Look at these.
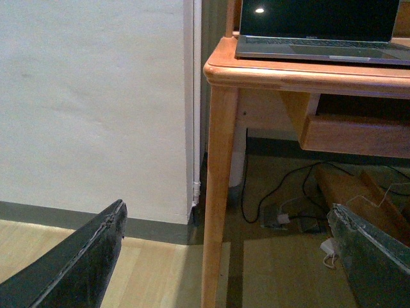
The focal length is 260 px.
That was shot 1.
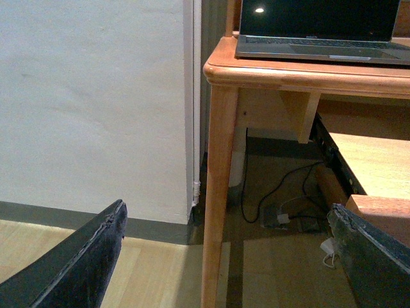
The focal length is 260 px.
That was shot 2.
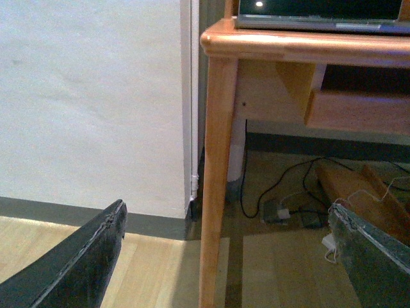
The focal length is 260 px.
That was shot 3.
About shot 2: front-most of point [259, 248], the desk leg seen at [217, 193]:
desk leg seen at [217, 193]
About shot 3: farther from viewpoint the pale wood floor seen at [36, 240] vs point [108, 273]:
pale wood floor seen at [36, 240]
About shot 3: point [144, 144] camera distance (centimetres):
79.0
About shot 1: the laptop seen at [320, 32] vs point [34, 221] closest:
laptop seen at [320, 32]
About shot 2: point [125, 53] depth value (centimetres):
64.5
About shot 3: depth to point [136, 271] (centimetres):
88.8
